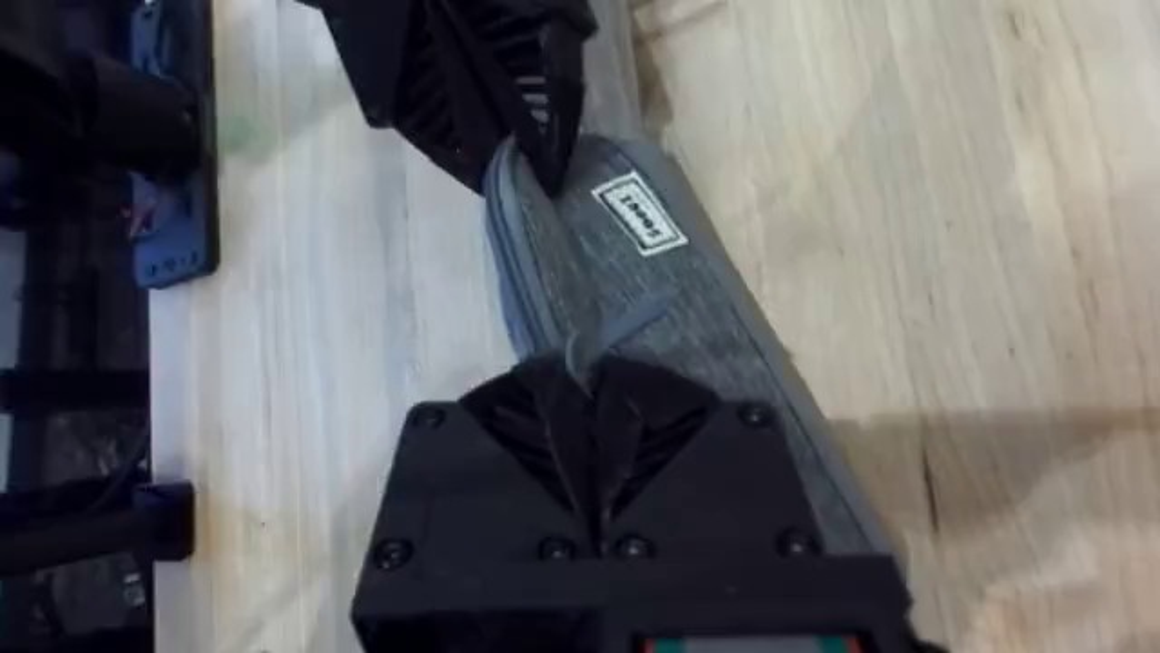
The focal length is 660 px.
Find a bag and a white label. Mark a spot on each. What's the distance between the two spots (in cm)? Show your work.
Bag: pixel (698, 318), depth ≈ 22.4 cm
White label: pixel (638, 214), depth ≈ 23.4 cm
Difference in the image plane ≈ 4.1 cm
Depth difference = 23.4 − 22.4 = 1.0 cm
Straight-line distance = √(difference in the image plane² + depth difference²) = √(4.1² + 1.0²) = 4.2 cm
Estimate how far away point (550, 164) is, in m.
0.238
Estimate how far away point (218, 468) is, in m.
0.402
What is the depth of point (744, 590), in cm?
10.0
